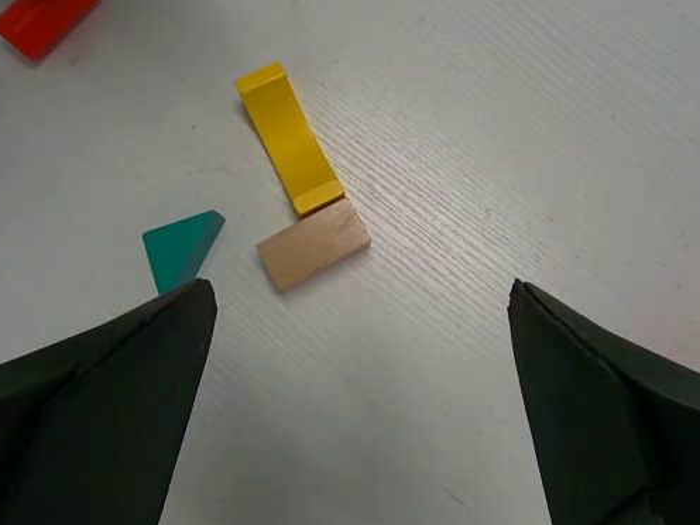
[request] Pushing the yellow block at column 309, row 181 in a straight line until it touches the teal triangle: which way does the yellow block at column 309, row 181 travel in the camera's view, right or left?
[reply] left
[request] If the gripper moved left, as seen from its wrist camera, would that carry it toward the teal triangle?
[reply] yes
